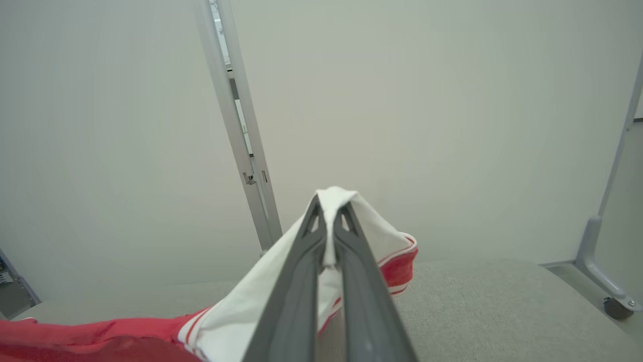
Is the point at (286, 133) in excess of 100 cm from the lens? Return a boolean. False
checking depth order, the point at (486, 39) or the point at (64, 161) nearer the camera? point at (486, 39)
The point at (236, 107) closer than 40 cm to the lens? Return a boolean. False
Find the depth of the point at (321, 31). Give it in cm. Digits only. 57.0
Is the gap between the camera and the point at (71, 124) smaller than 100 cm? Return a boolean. True
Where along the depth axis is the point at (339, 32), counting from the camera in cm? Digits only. 56.9
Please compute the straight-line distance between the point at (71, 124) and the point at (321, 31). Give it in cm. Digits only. 72.6
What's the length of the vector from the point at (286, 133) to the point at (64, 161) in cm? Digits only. 67.1
